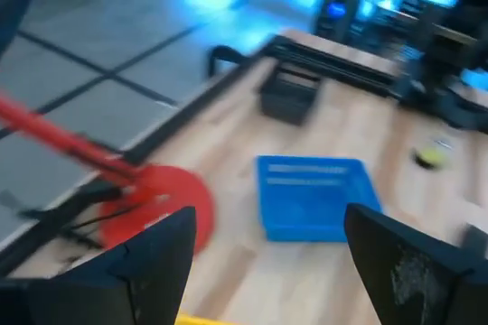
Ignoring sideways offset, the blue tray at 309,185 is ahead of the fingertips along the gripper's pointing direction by 30.1 centimeters.
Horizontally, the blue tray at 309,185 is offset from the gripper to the right.
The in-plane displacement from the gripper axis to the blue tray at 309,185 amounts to 8.0 centimeters right and 12.1 centimeters down.
